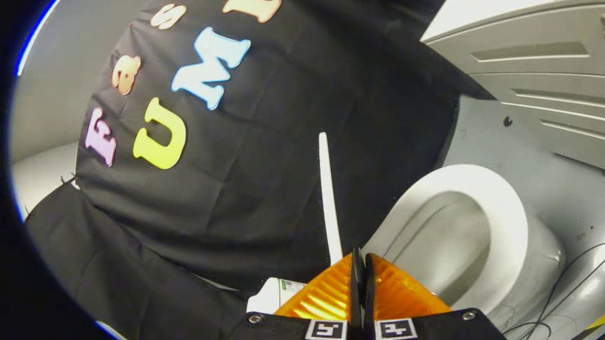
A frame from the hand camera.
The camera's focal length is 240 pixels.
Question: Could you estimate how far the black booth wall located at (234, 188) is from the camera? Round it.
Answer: 106 centimeters

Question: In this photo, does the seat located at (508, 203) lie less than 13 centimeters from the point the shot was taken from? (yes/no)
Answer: no

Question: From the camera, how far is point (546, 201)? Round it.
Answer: 48 centimeters

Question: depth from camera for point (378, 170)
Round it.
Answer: 110 centimeters

